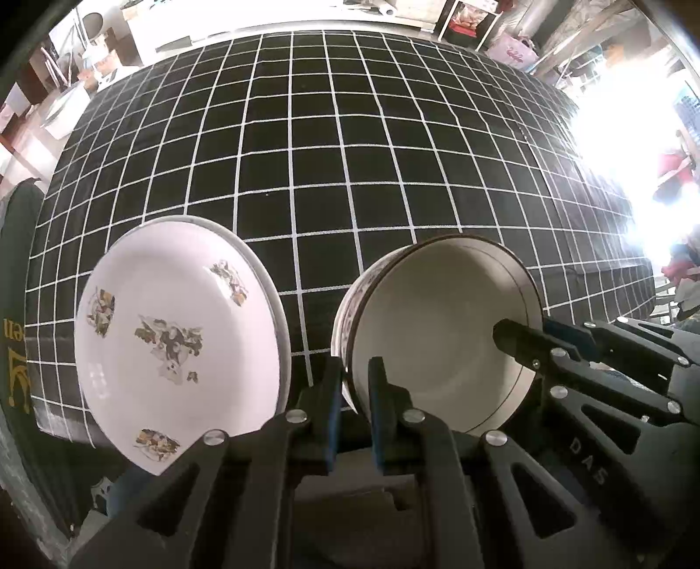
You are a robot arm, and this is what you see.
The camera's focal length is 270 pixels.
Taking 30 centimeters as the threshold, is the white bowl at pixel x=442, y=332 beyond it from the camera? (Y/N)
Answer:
N
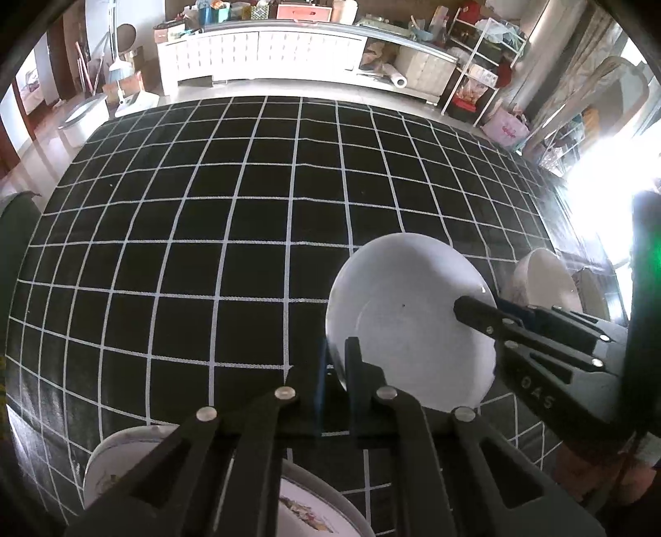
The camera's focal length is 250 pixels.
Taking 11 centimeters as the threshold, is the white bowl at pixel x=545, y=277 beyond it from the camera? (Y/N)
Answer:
Y
